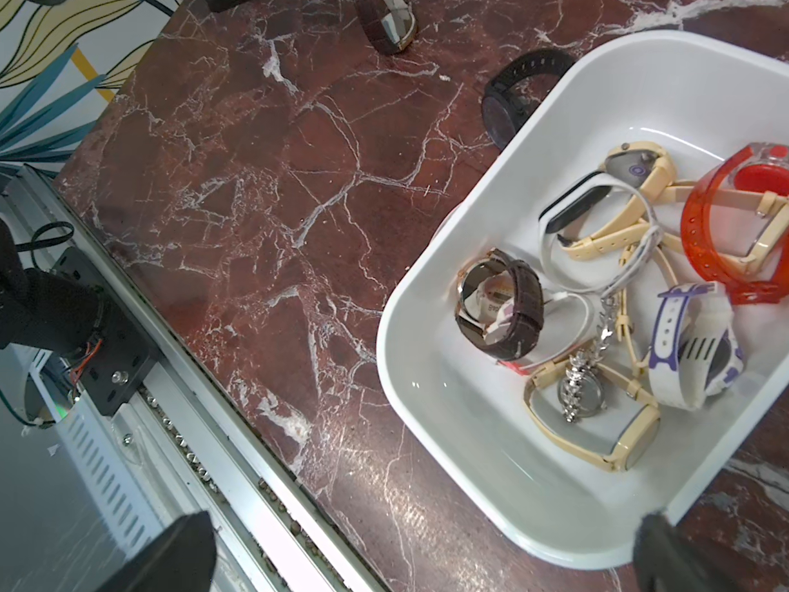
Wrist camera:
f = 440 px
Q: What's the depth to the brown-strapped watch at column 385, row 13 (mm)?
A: 358
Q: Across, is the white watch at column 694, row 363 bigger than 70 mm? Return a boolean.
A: false
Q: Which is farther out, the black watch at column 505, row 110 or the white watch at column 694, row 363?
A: black watch
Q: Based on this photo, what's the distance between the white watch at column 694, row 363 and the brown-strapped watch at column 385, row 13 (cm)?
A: 32.7
